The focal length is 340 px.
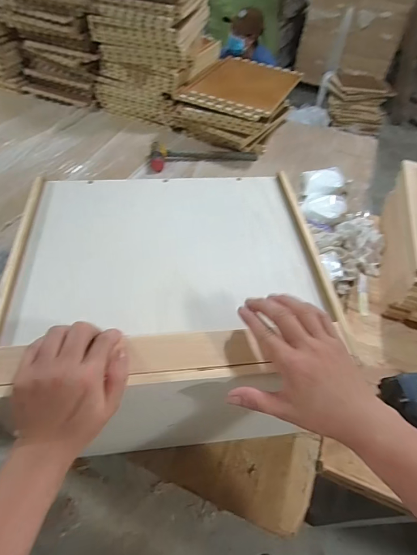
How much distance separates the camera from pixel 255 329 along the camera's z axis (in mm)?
332

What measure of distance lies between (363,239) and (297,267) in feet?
1.454

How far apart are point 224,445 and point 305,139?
962mm

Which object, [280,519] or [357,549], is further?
[357,549]

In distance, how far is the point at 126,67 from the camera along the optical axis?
106.6cm

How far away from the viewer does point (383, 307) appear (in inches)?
28.46

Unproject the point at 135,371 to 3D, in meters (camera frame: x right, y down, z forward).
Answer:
(-0.071, 0.092, 0.329)

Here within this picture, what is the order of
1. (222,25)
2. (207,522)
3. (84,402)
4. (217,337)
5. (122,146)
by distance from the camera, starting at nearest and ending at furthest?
(84,402), (217,337), (122,146), (207,522), (222,25)

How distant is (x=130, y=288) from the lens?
0.410 metres

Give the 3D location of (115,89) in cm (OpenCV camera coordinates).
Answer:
(-30.2, -60.8, 109.4)

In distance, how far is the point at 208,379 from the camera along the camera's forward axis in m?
0.335

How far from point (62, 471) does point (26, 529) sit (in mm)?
47

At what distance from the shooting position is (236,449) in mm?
541

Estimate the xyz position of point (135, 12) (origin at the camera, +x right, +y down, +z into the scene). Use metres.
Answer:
(-0.204, -0.735, 0.938)

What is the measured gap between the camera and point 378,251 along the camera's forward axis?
0.801m

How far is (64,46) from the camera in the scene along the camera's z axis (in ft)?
3.493

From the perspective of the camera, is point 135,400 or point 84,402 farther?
point 135,400

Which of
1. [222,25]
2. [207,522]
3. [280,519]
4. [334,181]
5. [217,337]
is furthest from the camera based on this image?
[222,25]

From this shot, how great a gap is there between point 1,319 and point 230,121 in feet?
2.746

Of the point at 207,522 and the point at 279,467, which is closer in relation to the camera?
the point at 279,467

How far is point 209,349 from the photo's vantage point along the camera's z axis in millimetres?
354

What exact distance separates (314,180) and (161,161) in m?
0.441

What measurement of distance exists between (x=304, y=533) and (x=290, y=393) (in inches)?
44.33
